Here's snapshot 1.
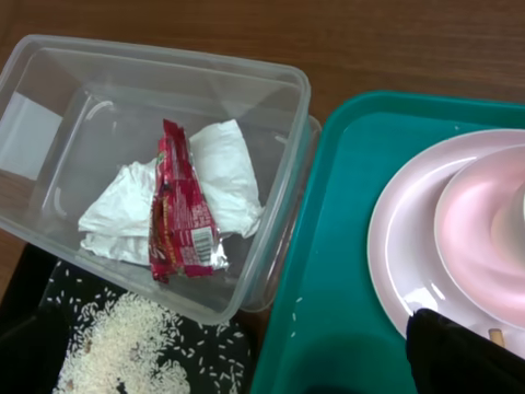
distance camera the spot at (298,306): ~30.8 centimeters
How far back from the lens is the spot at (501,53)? ~31.7 centimeters
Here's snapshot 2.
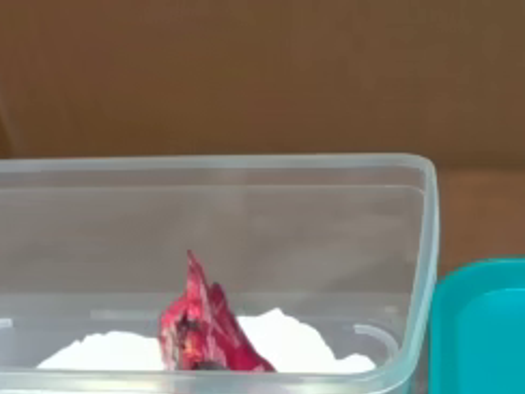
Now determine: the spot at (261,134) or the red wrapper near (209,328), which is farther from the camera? the spot at (261,134)
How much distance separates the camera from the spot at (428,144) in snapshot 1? ~31.1 centimeters
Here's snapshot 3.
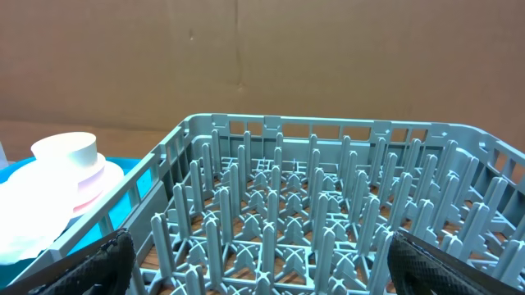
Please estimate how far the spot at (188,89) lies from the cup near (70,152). ~30.3 centimeters
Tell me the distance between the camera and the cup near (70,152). ~35.6 centimeters
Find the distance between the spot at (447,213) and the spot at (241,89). ~43.3 centimeters
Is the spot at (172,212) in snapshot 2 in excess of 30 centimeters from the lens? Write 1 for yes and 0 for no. 1
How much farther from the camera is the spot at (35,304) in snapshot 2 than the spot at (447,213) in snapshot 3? 10.6 centimeters
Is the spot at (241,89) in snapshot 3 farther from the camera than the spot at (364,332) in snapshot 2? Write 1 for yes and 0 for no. 1
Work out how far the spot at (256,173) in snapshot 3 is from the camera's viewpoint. ~47.0 centimeters
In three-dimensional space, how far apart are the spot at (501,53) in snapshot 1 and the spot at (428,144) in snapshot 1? ~10.3 centimeters
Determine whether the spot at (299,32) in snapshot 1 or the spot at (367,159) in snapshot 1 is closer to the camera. the spot at (367,159) in snapshot 1
